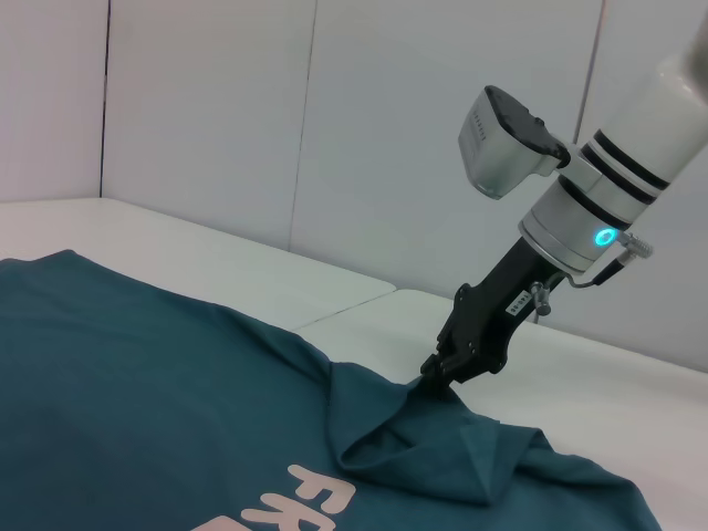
z offset the surface at [402, 165] from the surface at [695, 200]: 0.168 m.
the shirt @ [134, 366] camera range: 0.550 m.
distant one of the surface at [623, 23], the surface at [445, 415]: The surface at [623, 23].
the surface at [104, 266] camera distance: 0.808 m.
camera distance the surface at [345, 383] minus the surface at [469, 491]: 0.114 m.
